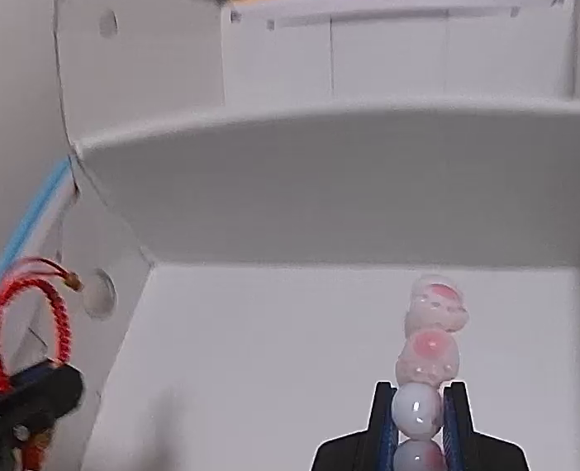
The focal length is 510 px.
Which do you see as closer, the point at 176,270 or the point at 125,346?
the point at 125,346

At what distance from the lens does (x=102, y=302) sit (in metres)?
0.349

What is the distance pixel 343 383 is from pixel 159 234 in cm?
17.4

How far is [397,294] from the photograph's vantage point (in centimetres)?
30.8

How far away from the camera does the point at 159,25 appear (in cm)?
40.6

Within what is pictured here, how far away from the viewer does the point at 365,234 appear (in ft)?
1.011

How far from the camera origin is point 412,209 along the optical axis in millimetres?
281

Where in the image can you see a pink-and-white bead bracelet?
[433, 344]

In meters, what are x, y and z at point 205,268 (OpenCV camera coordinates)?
(-0.064, 0.024, 0.378)

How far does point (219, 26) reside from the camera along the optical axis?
49.8 cm

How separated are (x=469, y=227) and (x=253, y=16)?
33.1cm

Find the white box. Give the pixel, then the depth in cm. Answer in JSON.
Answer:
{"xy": [346, 183], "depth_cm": 28.2}

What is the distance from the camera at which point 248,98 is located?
51.0 cm

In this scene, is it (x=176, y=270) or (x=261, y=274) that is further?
(x=176, y=270)

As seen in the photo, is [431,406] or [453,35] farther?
[453,35]

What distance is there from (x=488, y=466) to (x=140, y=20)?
406 mm

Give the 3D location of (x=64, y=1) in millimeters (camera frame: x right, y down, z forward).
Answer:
(-166, -160, 305)

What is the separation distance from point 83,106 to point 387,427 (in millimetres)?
312

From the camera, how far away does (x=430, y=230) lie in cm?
28.9

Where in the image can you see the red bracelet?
(24, 316)
